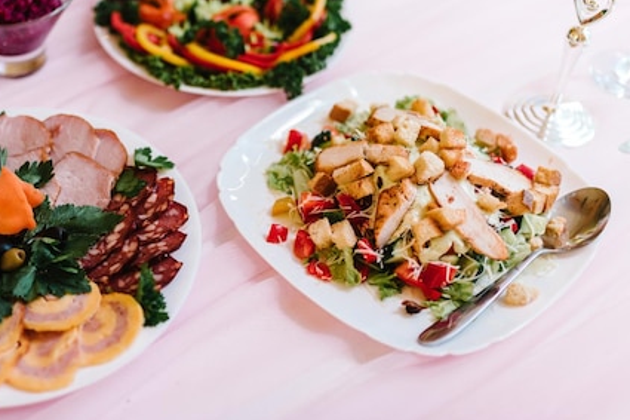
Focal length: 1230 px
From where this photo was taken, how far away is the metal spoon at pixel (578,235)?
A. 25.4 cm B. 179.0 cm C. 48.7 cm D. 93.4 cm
D
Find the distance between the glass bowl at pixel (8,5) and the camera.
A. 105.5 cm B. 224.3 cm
A
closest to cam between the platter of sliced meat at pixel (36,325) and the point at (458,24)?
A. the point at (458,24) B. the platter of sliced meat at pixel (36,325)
B
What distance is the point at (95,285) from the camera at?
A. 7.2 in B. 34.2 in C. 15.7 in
B
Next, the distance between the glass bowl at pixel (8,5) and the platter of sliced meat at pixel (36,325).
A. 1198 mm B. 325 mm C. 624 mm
B
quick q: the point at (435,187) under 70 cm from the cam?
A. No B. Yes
A
